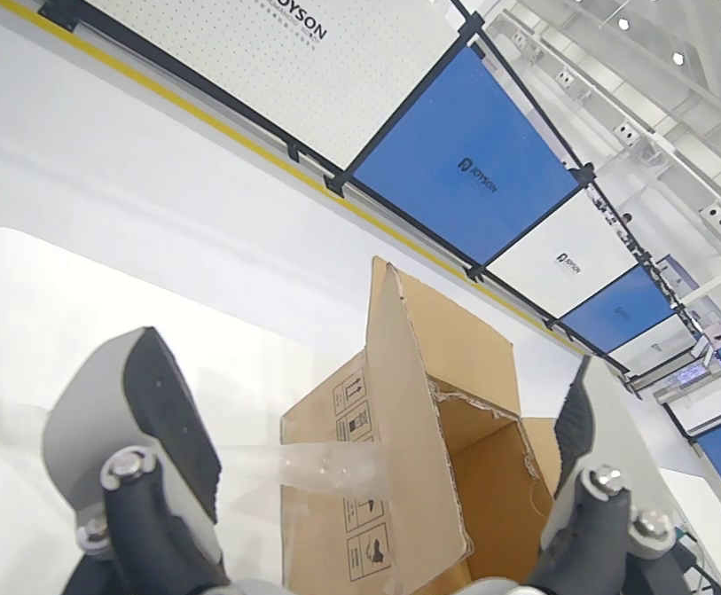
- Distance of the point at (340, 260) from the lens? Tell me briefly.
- That's 2.17 m.
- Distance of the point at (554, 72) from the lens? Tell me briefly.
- That's 6.01 m.
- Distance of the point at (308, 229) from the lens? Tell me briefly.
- That's 2.14 m.
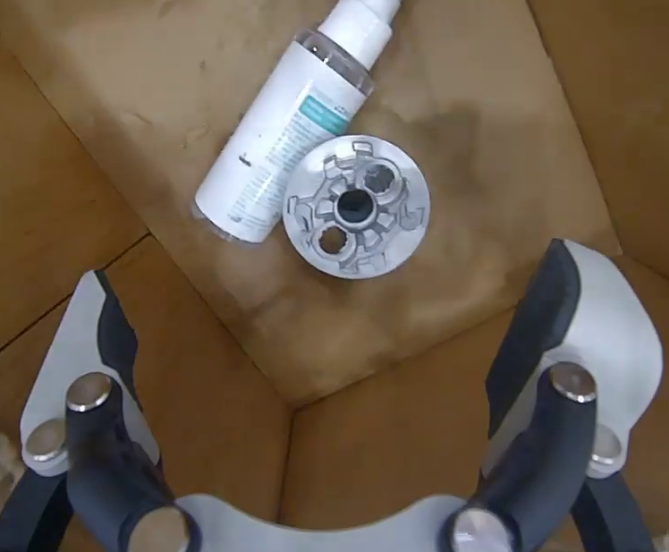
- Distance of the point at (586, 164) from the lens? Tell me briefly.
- That's 0.21 m.
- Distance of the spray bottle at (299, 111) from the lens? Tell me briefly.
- That's 0.17 m.
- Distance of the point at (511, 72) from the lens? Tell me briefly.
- That's 0.19 m.
